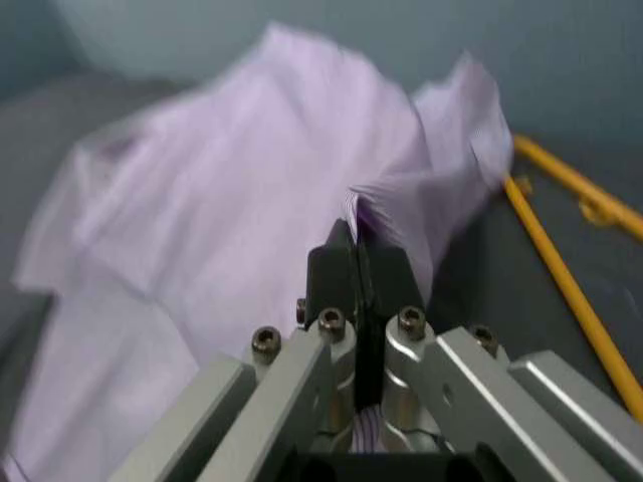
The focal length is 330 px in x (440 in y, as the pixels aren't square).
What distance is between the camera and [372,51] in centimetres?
53.3
